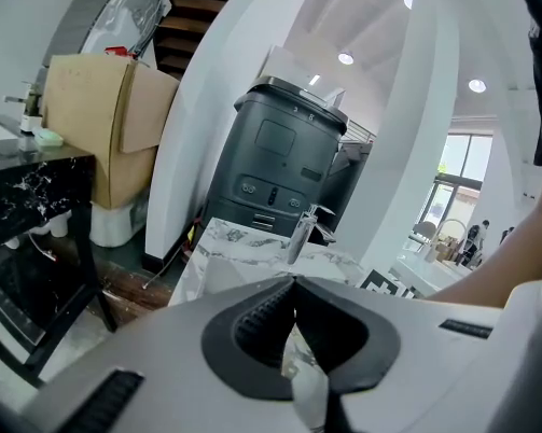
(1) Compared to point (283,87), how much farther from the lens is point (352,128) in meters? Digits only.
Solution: 4.06
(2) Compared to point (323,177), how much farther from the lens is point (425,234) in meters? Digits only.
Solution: 1.17
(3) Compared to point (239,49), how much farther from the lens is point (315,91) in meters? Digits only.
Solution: 3.57
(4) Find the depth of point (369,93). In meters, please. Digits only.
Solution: 3.73
